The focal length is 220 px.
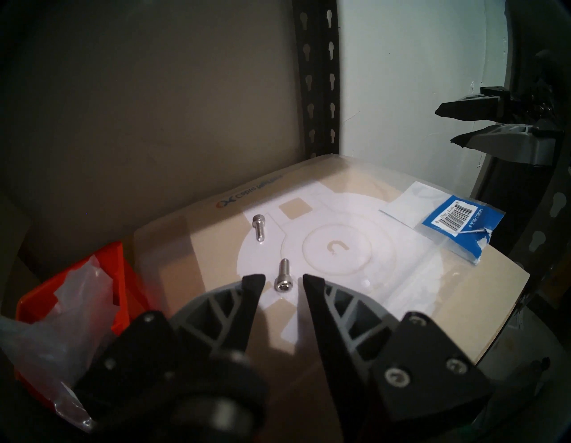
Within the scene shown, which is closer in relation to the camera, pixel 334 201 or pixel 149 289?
pixel 149 289

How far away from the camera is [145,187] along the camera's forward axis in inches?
10.10

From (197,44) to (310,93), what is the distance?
154 mm

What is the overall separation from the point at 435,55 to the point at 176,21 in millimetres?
495

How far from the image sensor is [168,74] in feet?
0.67

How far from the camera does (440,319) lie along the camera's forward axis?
0.10 metres

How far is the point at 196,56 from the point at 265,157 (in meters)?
0.15

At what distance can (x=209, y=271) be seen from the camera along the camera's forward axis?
0.477 ft

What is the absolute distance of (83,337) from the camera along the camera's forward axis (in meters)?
0.07

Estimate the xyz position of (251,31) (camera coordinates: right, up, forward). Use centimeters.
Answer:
(-3.7, 21.7, 21.9)

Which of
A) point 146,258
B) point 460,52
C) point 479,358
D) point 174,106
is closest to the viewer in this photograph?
point 479,358

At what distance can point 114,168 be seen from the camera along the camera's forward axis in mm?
226

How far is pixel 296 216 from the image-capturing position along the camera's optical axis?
0.587 ft

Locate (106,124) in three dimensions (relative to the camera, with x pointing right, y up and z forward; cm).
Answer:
(-18.9, 10.2, 19.9)

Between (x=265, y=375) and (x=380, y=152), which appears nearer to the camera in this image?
(x=265, y=375)

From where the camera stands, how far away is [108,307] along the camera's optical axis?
9.6 cm

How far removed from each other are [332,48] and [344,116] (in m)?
0.12

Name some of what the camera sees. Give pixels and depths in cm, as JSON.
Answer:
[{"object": "flat tan box", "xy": [482, 296], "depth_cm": 10.3}, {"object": "blue bag label", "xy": [457, 216], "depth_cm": 14.4}, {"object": "red case", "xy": [120, 278], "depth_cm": 11.2}]
